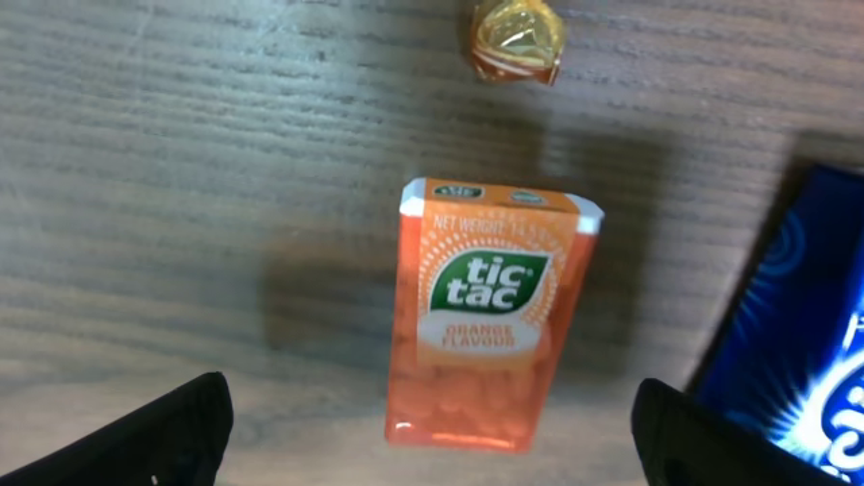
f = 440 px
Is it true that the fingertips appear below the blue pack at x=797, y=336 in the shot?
yes
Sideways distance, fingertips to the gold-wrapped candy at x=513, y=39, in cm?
right 1.5 cm
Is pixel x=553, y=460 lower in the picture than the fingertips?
yes
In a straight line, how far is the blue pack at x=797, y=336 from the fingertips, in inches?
3.1 in
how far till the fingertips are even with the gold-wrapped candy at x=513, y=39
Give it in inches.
0.7 in
